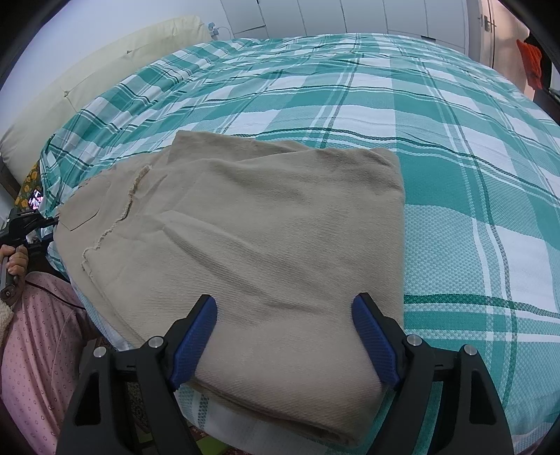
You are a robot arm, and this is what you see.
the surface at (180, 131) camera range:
25.2 centimeters
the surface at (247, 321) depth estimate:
11.3 centimeters
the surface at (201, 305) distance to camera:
9.9 centimeters
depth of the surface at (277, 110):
29.9 centimeters
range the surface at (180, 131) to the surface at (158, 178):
8.5 centimeters
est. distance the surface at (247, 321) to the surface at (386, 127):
25.9 centimeters
